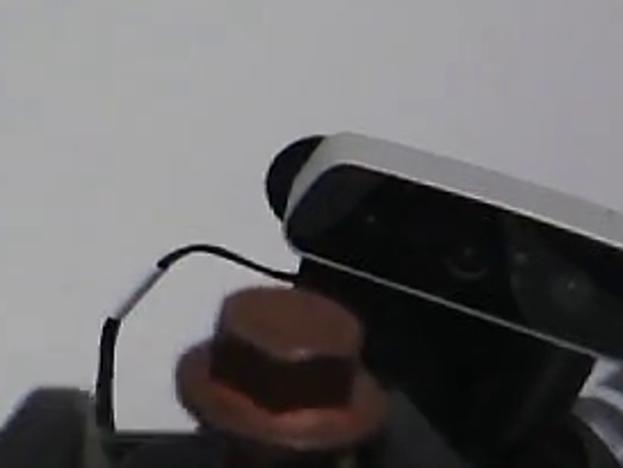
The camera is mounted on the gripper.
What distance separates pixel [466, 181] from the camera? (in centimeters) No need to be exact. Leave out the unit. 22
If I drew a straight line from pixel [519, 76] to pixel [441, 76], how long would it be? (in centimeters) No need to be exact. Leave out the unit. 4
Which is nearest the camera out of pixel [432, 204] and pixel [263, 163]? pixel [432, 204]
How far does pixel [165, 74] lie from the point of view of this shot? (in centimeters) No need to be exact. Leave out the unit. 60
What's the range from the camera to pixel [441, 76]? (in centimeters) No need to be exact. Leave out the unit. 60
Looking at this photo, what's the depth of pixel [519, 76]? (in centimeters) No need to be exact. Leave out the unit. 59
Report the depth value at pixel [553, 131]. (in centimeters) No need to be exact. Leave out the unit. 60
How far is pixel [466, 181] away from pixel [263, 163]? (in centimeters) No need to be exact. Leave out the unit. 41
